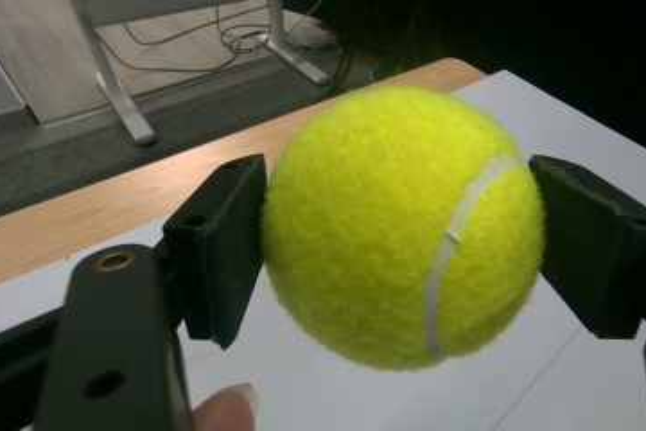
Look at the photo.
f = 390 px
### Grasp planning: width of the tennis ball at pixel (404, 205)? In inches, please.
I'd say 2.6 inches.

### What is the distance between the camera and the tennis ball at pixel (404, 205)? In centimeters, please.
The tennis ball at pixel (404, 205) sits about 7.7 centimeters away.

